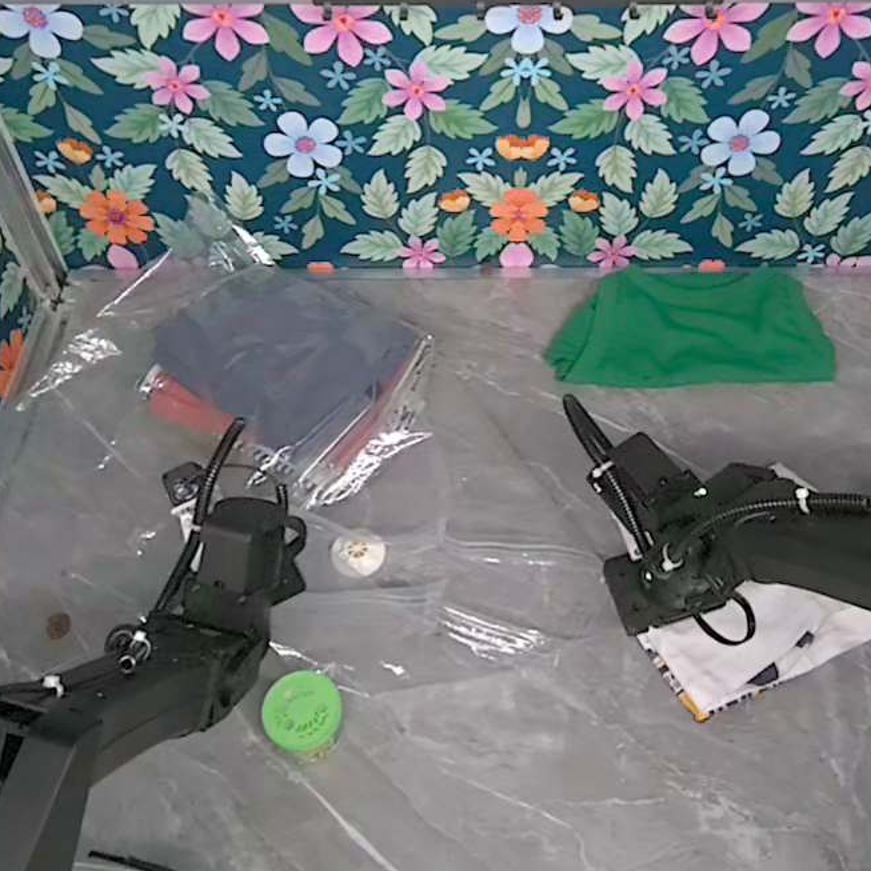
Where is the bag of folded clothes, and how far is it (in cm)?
(322, 376), 102.4 cm
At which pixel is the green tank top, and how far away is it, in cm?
(636, 336), 113.1 cm
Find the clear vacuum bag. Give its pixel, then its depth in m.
(476, 560), 0.903 m
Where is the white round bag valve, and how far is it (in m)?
(356, 555), 0.964 m
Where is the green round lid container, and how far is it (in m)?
(302, 707), 0.836 m
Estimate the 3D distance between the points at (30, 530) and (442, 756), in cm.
48.4
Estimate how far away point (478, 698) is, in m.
0.890
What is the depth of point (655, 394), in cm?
112.1
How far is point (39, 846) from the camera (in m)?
0.439
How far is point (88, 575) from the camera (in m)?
0.972
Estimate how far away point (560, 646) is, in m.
0.921
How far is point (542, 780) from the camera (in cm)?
84.9
